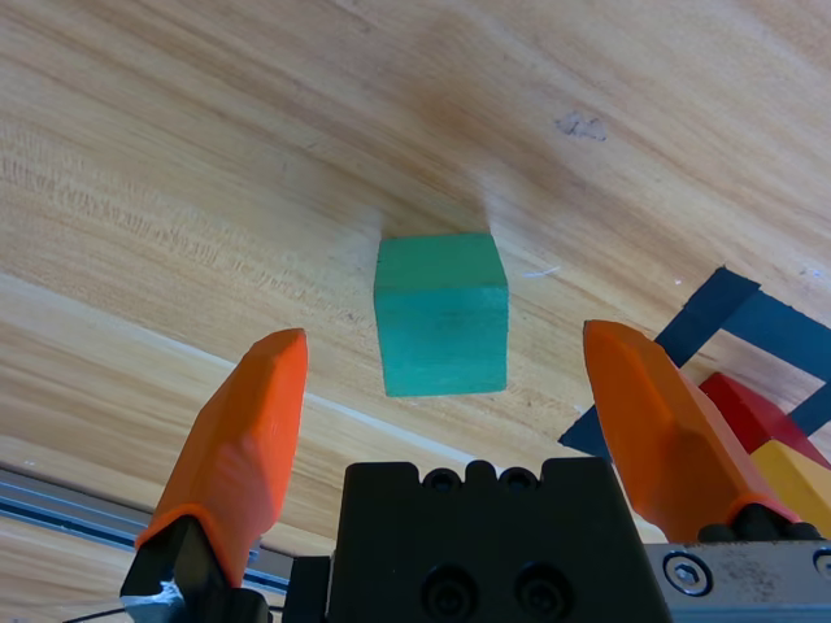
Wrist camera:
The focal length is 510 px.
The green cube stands 41 mm high.
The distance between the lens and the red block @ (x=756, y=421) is 191 mm.
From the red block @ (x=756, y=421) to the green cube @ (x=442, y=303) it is 135 mm.
